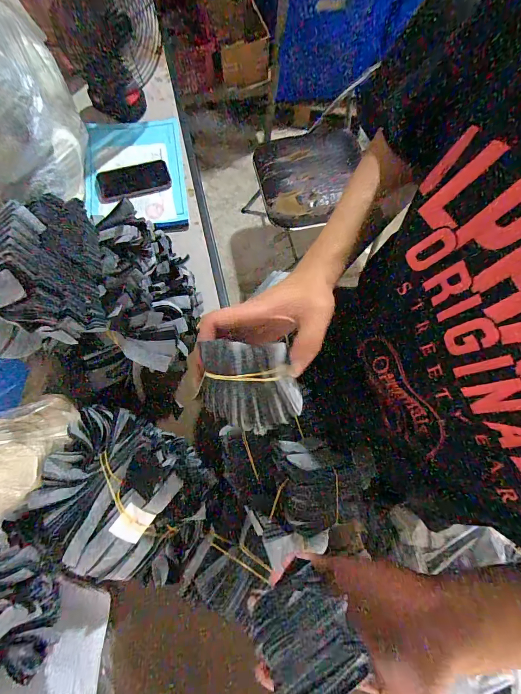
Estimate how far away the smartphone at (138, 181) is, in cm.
73.4
